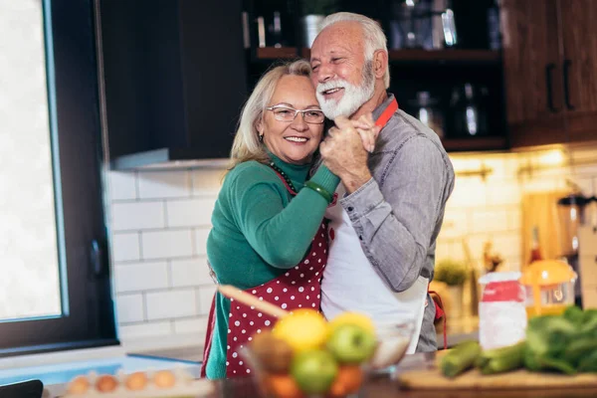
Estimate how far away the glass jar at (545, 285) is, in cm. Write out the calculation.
Opposite edges: (548, 259), (548, 314)
Physical size: about 22.0 cm
Size in the image = 314 - 259 = 55 px
Focal length: about 870 px
Distance from the camera = focal length * physical size / size in the image = 870 * 22.0 / 55 = 348.0 cm
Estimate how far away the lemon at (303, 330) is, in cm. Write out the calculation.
Opposite edges: (271, 330), (329, 330)
Physical size: about 8.4 cm
Size in the image = 329 - 271 = 58 px
Distance from the camera = focal length * physical size / size in the image = 870 * 8.4 / 58 = 126.0 cm
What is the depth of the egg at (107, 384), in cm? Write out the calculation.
Opposite edges: (95, 383), (118, 383)
Physical size: about 3.8 cm
Size in the image = 118 - 95 = 23 px
Distance from the camera = focal length * physical size / size in the image = 870 * 3.8 / 23 = 143.7 cm
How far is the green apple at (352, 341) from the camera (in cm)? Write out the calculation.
Opposite edges: (326, 343), (378, 343)
Physical size: about 7.5 cm
Size in the image = 378 - 326 = 52 px
Distance from the camera = focal length * physical size / size in the image = 870 * 7.5 / 52 = 125.5 cm
